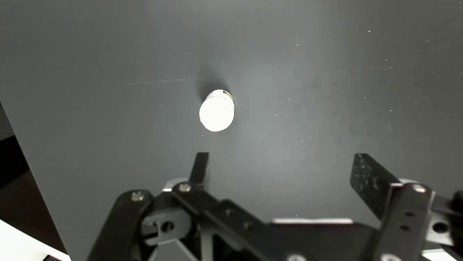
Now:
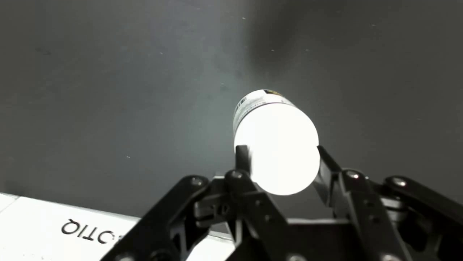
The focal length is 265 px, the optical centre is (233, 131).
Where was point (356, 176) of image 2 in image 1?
on the gripper
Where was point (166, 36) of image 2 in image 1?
[312, 123]
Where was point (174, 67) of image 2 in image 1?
[321, 141]
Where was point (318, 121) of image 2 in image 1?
[438, 145]
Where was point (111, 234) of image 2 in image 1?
out of view
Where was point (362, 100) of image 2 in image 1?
out of view
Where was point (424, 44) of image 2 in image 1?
out of view
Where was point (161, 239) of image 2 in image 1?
on the gripper
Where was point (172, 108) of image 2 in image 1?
[324, 169]
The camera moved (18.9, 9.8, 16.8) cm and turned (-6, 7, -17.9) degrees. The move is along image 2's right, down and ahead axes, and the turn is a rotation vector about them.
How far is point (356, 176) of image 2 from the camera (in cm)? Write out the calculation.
In image 1: it moves with the camera, so can't triangulate
Depth by eye ≈ 12.5 cm
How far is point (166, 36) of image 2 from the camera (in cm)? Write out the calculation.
In image 1: (312, 123)
Lens distortion: small
Corrected for the turn = (312, 123) rotated by (6, -7, 17.9) degrees = (281, 115)
Parallax in x = 281 - 166 = 115 px
Pixels from centre = 281 - 233 = 48 px
Depth = (focal length × move right - pixels from centre × move ahead) / parallax = (265 × 18.9 - 48 × 16.8) / 115 = (5008.5 - 806.4) / 115 = 4202.1 / 115 = 36.5 cm
